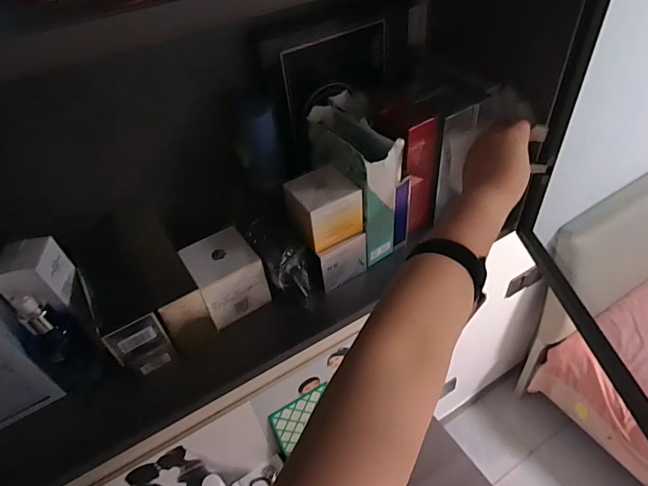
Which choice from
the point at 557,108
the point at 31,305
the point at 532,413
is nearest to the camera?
the point at 31,305

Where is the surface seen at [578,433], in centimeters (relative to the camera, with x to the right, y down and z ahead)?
(107.9, 80.8, 181.1)

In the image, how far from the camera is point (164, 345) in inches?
18.29

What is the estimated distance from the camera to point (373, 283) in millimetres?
597

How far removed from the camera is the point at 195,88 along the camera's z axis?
1.805 ft

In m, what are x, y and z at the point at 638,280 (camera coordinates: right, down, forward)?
(1.319, 0.158, 1.796)

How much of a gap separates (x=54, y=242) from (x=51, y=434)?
7.91 inches

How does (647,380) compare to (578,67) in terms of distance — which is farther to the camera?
(647,380)

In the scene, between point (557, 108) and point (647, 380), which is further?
point (647, 380)

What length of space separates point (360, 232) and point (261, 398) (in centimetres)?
64.5

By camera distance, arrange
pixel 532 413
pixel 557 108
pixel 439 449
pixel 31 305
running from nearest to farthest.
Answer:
pixel 31 305, pixel 557 108, pixel 439 449, pixel 532 413

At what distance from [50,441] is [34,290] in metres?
0.162

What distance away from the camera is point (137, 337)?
439 millimetres

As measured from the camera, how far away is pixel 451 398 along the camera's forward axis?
186.8 centimetres

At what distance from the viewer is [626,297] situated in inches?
71.54

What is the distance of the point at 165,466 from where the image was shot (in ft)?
3.153

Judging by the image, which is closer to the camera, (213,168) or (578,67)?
(578,67)

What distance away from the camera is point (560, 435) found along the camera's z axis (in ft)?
6.112

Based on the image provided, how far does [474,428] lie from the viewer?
6.727ft

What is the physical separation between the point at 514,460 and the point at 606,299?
97.6 centimetres

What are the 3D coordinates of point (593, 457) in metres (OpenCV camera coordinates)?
(1.098, 0.872, 1.743)

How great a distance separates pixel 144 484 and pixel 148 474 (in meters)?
0.033

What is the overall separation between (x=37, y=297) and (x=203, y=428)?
0.650m
